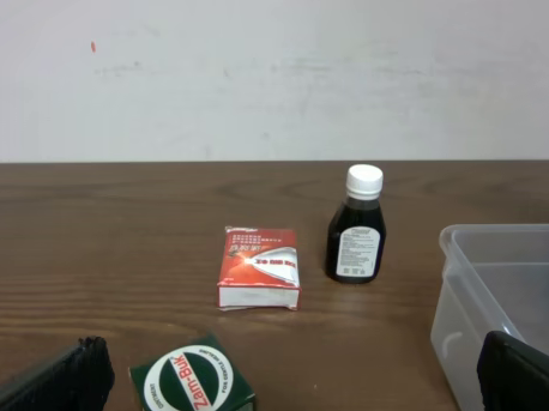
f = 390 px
Input: Measuring the gap starting at the white cap at (363, 174) and ending at the gripper, which direction would the ruler point, from the camera's view, right or left?
Output: left
Input: In a left-to-right scan of the image, is the container at (526, 271) met before or after the midpoint?
Output: after
Input: Should a hand pushing the small dark bottle at (356, 228) toward the gripper rest on its left side, camera's view?
Output: no
